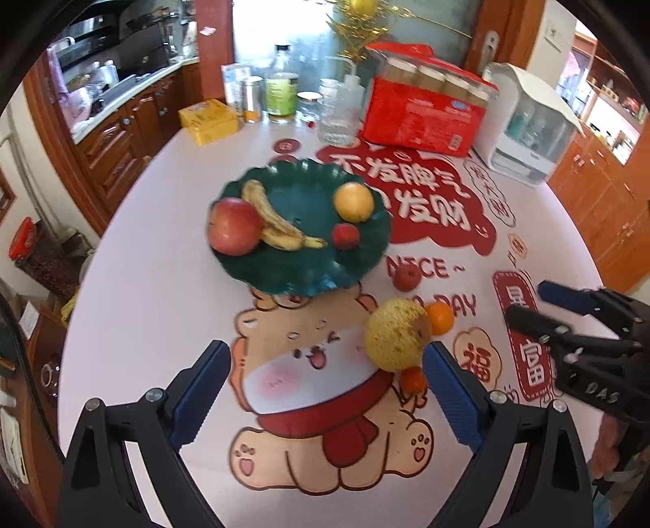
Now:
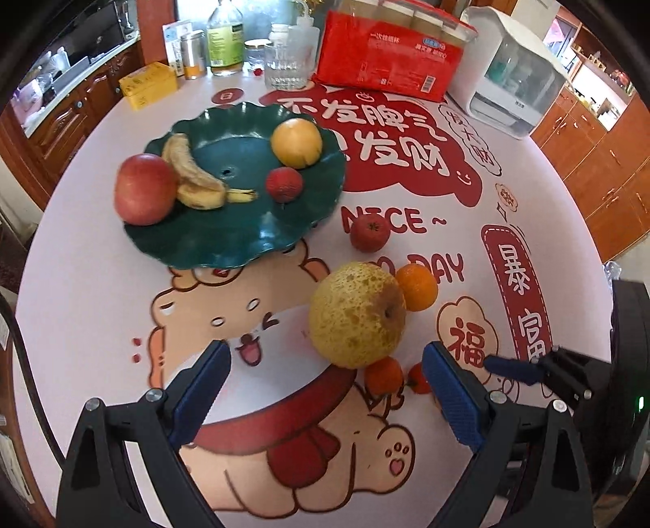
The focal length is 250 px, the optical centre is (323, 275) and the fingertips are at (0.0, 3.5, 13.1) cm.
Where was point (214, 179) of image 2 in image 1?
[292, 227]
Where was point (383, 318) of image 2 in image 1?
[417, 336]
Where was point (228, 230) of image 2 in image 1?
[302, 268]
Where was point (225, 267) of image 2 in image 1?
[300, 295]
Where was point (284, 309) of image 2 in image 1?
[343, 329]
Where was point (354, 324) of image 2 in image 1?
[399, 338]
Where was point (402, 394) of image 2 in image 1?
[426, 395]
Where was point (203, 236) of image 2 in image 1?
[282, 270]
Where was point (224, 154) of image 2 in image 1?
[293, 203]
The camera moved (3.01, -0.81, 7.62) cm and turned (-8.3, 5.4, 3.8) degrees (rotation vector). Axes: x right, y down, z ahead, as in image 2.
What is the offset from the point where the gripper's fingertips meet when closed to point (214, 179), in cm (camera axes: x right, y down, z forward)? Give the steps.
Match in image 1: (292, 227)
Lens distortion: too large to triangulate
Estimated depth ≈ 19.7 cm
Right of the camera ≈ -9.8 cm
Down from the camera ≈ -8.6 cm
From the fingertips = (right, down, depth) − fingertips = (-9.8, -8.6, 19.7) − (0.0, 3.5, 13.1) = (-9.8, -12.1, 6.6) cm
Would closing now pinch that exact spot? no
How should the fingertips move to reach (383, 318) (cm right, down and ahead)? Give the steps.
Match in image 1: (417, 336)
Lens distortion: too large to triangulate
Estimated depth ≈ 14.6 cm
Right of the camera = (x − centre x) × depth ÷ focal length = (383 − 323) × 14.6 ÷ 250 = 3.5 cm
Down from the camera = (y − centre y) × depth ÷ focal length = (318 − 275) × 14.6 ÷ 250 = 2.5 cm
From the fingertips = (right, down, depth) − fingertips = (3.5, 2.5, 14.6) − (0.0, 3.5, 13.1) = (3.5, -1.0, 1.5) cm
Would closing now pinch that exact spot? no
